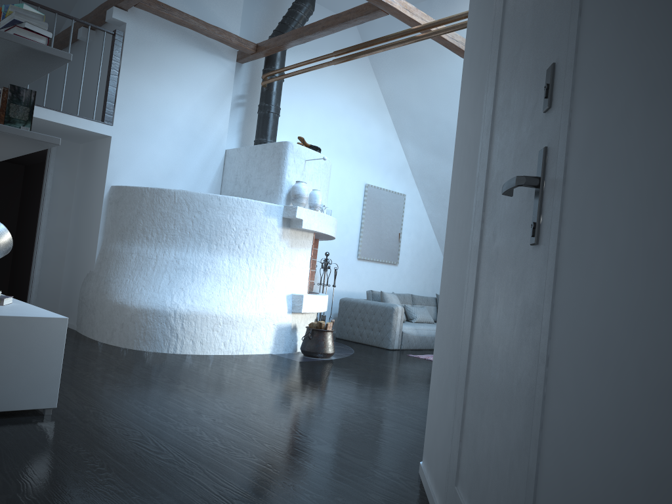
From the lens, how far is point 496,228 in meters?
1.73

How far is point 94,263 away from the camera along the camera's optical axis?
6.16m

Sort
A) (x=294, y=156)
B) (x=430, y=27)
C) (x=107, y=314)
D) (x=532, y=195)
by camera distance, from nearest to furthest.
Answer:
(x=532, y=195) < (x=430, y=27) < (x=107, y=314) < (x=294, y=156)

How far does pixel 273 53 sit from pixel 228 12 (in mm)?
785

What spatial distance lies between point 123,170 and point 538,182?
19.0ft

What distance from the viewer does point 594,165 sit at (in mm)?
996

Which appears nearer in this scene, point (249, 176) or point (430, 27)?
point (430, 27)

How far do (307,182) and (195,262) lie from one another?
1610 millimetres

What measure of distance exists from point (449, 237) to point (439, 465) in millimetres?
981

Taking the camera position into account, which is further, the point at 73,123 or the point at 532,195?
the point at 73,123

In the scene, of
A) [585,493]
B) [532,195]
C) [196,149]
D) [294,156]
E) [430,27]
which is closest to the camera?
[585,493]

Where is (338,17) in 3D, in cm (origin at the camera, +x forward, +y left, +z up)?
(606, -2, 244)

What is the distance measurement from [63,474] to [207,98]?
18.0 feet

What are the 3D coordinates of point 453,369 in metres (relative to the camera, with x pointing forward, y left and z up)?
(2.22, -0.45, -0.45)

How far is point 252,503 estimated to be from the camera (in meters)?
2.16

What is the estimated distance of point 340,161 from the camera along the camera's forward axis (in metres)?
8.80

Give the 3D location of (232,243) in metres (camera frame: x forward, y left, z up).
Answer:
(6.00, 1.07, 0.08)

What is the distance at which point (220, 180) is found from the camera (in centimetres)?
716

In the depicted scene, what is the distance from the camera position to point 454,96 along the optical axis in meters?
8.52

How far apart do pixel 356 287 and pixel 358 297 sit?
18 cm

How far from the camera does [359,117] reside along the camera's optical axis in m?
9.04

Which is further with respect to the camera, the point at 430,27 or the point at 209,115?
the point at 209,115

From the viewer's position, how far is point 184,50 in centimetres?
676
